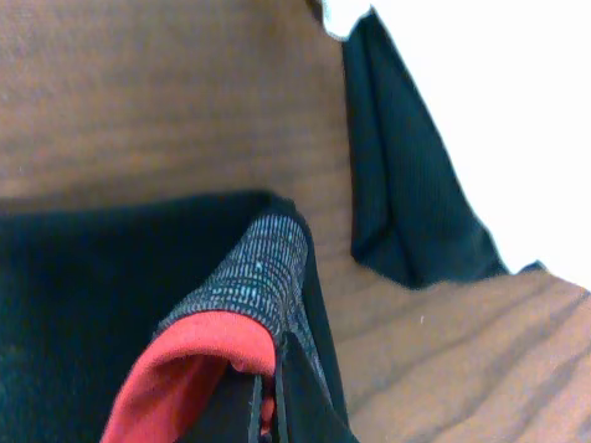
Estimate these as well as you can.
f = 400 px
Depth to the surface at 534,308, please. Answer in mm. I'd say 162 mm.
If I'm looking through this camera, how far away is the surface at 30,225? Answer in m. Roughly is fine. Around 0.09 m.
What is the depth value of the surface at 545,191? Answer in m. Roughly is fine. That's 0.11 m.
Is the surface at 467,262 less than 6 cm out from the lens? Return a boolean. False
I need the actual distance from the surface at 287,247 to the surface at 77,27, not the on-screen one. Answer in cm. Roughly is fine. I'd say 8 cm.
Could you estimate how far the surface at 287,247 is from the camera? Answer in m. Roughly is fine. Its depth is about 0.11 m.
